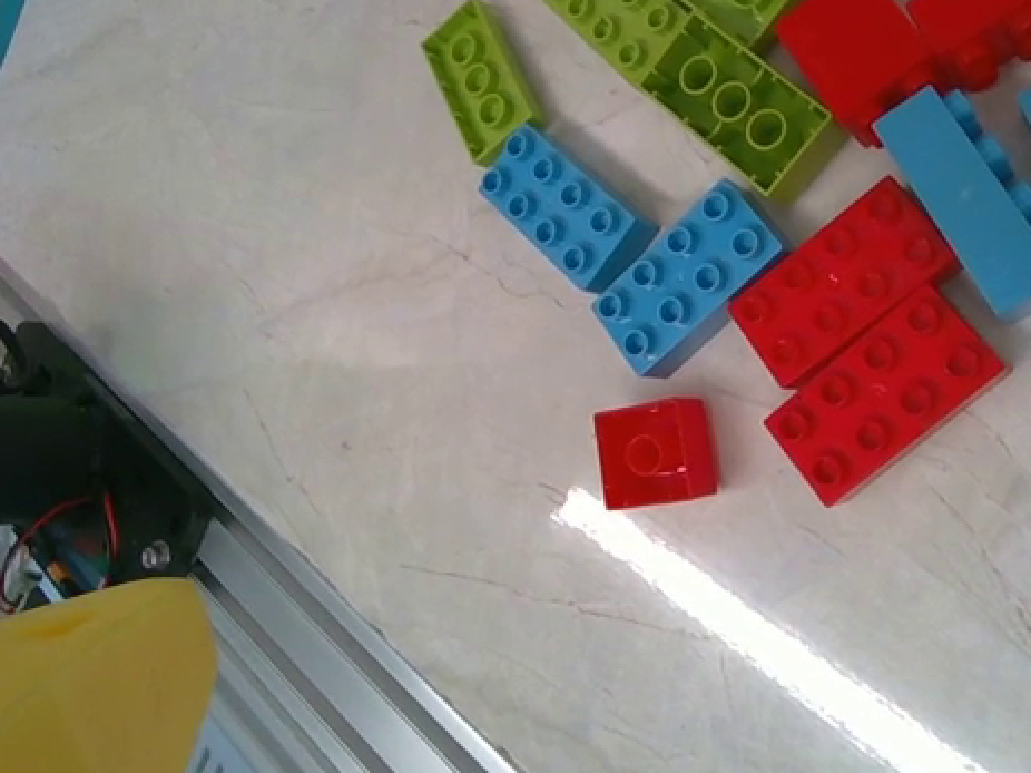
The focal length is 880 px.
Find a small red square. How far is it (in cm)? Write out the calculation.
Location: (655, 453)
Endpoints: (600, 462), (714, 443)
Size in pixels = sqrt((714 - 600)**2 + (462 - 443)**2) = 116 px
Actual size ~ 3.7 cm
Distance = focal length * actual size / size in pixels = 880 * 3.7 / 116 = 28.1 cm
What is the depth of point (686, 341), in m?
0.283
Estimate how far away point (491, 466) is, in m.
0.333
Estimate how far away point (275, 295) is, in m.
0.406
